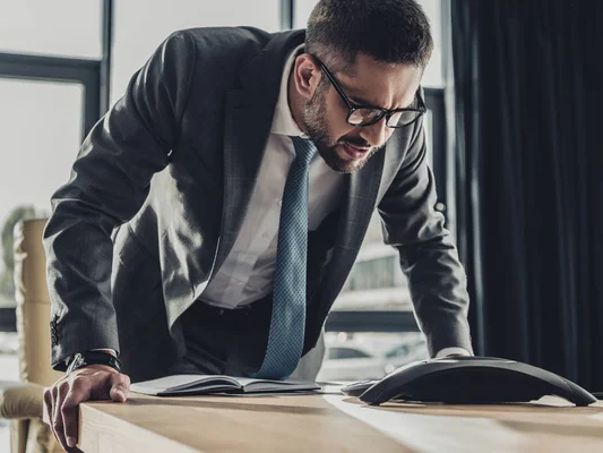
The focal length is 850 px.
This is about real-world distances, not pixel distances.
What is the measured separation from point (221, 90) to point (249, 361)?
436 mm

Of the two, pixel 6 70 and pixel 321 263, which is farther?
pixel 6 70

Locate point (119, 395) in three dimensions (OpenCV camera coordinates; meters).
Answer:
(-0.19, 0.18, 0.88)

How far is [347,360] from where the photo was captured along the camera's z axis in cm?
336

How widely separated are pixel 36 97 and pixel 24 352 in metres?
1.15

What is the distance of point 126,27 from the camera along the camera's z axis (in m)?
3.23

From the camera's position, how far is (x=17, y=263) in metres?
2.39

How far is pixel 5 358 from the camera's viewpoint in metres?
2.98

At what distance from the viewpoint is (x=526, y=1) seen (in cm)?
355

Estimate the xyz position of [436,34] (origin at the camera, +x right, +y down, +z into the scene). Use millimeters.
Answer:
(582, -829, 3658)

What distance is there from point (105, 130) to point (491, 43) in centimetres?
254

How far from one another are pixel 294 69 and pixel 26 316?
1307 millimetres

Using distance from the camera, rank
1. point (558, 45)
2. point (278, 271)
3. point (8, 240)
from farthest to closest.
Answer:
point (558, 45)
point (8, 240)
point (278, 271)

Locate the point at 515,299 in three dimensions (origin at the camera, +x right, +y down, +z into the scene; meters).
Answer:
(0.84, 0.29, 3.31)

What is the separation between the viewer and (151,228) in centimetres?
141

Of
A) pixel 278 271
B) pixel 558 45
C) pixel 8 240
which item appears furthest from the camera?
pixel 558 45

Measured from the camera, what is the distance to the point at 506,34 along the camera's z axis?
11.5ft

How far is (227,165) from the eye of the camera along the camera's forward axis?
4.24 ft

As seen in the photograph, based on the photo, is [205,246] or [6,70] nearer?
[205,246]

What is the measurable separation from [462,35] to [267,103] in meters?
2.31

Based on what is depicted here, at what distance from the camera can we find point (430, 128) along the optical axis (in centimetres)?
360

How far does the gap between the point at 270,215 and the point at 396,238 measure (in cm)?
31
